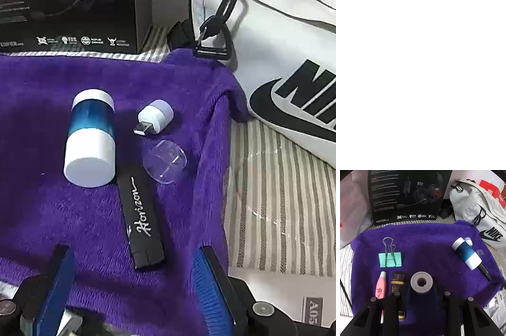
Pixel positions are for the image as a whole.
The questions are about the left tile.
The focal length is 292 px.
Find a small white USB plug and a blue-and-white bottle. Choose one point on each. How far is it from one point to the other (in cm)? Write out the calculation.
Small white USB plug: at (155, 116), depth ≈ 22.8 cm
Blue-and-white bottle: at (91, 140), depth ≈ 19.6 cm
Gap in the image plane ≈ 5.1 cm
Depth gap = 22.8 - 19.6 = 3.2 cm
Straight-line distance = √(gap in the image plane² + depth gap²) = √(5.1² + 3.2²) = 6.0 cm
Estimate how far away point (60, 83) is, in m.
0.28
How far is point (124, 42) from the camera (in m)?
0.32
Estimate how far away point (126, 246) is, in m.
0.19
